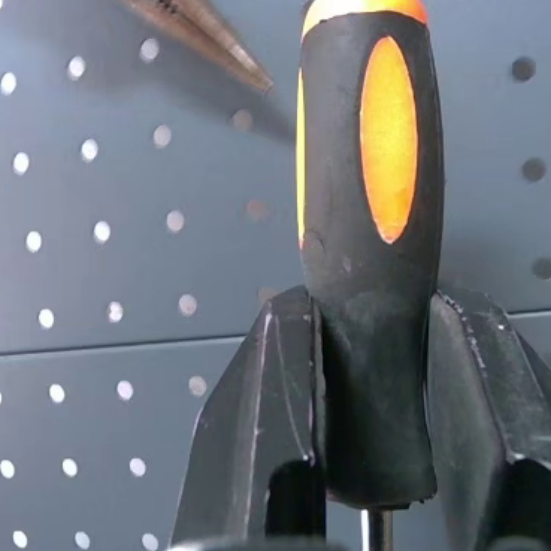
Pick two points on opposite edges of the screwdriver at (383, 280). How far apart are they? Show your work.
True size ≈ 1.9 cm
Opposite edges: (306, 280), (435, 280)
Size in pixels = 435 − 306 = 129 px
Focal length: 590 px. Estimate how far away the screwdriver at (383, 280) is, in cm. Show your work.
Depth = focal length × true size / size in pixels = 590 × 1.9 / 129 = 8.7 cm
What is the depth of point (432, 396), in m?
0.086
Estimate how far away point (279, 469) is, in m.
0.061
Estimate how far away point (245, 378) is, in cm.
7.3
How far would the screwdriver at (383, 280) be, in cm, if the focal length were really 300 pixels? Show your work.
Depth = focal length × true size / size in pixels = 300 × 1.9 / 129 = 4.4 cm
